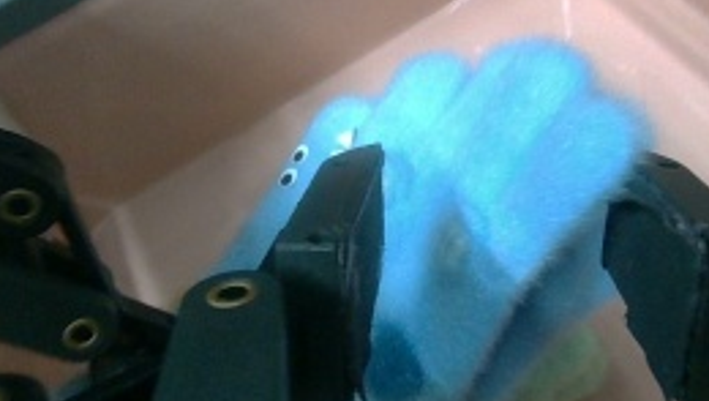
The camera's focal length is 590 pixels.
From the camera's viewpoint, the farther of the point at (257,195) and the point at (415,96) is the point at (257,195).
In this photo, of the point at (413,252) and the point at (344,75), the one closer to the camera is the point at (413,252).
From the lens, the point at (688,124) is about 18.7 centimeters away.
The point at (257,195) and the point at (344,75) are 5.8 centimeters apart.
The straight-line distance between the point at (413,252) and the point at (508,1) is 15.1 centimeters.
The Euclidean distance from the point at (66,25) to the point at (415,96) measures 10.6 centimeters.
